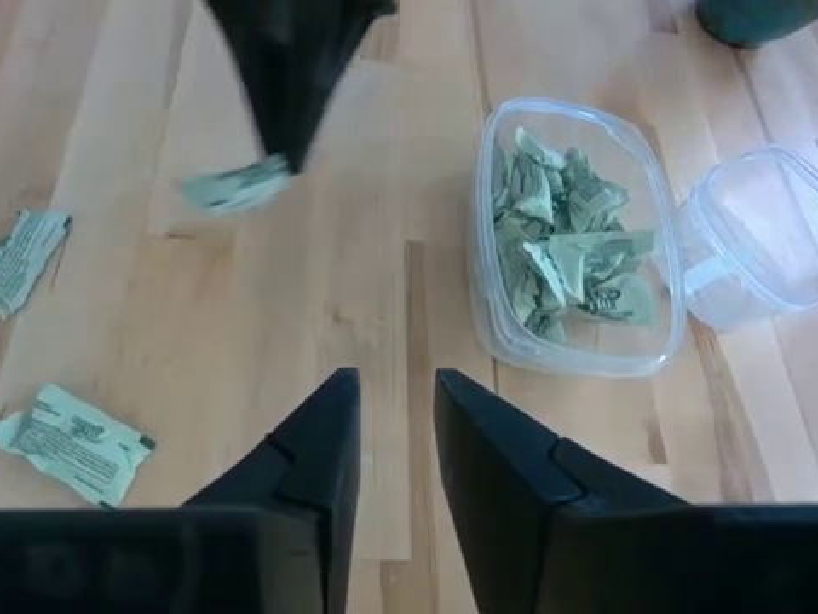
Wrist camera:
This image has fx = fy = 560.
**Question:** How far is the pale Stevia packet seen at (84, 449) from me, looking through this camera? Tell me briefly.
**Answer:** It's 0.220 m away.

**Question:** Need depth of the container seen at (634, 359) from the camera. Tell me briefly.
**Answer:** 0.240 m from the camera.

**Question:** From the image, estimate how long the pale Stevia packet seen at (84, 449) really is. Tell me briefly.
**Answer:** It's about 0.051 m long.

